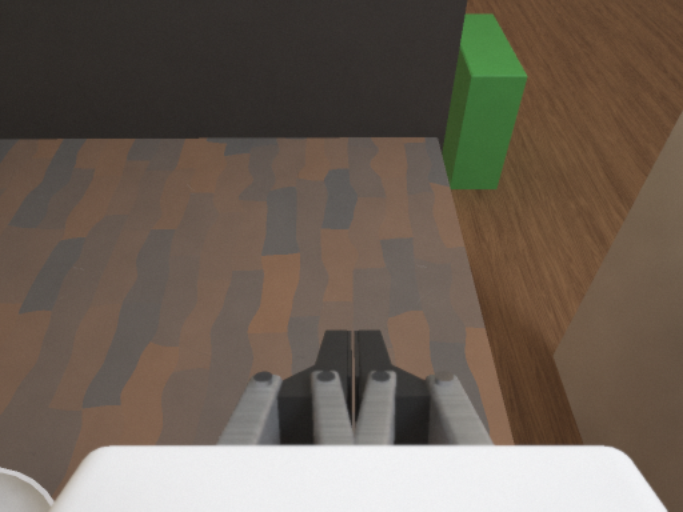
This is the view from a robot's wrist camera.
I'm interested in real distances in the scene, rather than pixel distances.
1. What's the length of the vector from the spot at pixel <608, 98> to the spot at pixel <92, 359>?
215.6 centimeters
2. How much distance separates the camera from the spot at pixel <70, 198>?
65.6 centimeters
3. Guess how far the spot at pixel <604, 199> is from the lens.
160.7 centimeters
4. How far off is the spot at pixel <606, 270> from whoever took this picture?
96.4 centimeters
